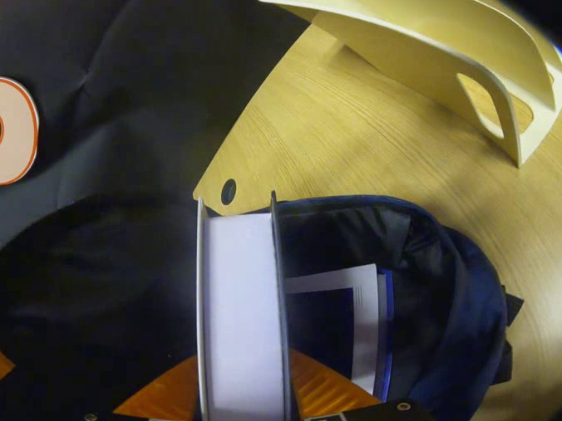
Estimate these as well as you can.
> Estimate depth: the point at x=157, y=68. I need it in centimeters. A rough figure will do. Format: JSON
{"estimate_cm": 34}
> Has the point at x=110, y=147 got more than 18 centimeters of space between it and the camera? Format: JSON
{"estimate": true}
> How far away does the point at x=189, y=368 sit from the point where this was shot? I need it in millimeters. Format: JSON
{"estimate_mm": 105}
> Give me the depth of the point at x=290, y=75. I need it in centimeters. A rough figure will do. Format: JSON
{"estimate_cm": 43}
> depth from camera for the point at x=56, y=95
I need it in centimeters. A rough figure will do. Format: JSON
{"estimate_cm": 26}
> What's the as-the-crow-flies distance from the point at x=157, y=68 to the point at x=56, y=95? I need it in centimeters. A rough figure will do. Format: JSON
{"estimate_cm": 17}
